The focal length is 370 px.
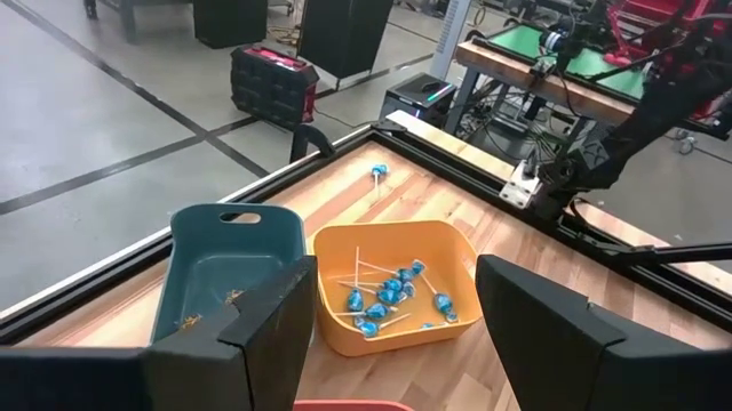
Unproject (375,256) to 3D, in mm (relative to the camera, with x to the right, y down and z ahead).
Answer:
(10, 64, 497)

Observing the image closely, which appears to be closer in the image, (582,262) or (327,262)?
(327,262)

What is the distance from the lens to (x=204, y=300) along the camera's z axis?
0.417 m

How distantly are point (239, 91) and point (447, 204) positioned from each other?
2139mm

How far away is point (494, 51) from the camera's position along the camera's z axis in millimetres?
1729

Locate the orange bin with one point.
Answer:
(395, 246)

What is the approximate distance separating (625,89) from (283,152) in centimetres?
174.2

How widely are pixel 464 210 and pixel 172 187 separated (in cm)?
158.0

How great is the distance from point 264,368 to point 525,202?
0.699 meters

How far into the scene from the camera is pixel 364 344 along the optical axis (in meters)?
0.385

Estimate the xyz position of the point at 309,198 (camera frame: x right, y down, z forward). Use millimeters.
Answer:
(-96, -18, 607)

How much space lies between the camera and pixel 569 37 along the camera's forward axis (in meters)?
1.466

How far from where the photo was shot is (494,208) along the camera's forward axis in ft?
2.280

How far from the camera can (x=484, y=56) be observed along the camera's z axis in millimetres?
1662

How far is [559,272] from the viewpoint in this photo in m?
0.595

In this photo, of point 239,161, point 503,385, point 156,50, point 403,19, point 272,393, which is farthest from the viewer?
point 403,19

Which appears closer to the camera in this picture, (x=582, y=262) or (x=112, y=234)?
(x=582, y=262)

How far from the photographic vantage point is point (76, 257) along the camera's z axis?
1382 millimetres
